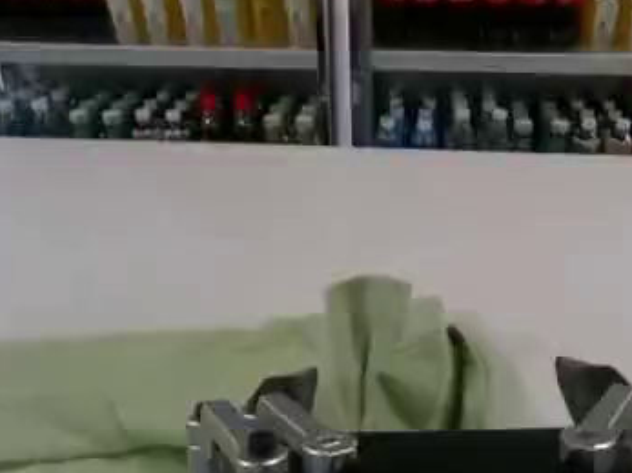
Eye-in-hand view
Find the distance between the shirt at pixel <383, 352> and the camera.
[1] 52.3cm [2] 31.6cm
[2] 31.6cm
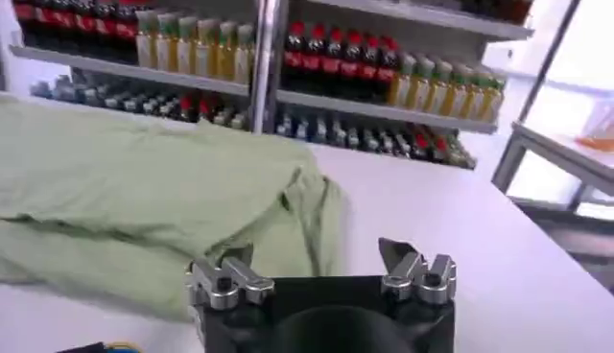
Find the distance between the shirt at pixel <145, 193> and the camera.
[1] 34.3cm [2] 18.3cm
[1] 34.3cm
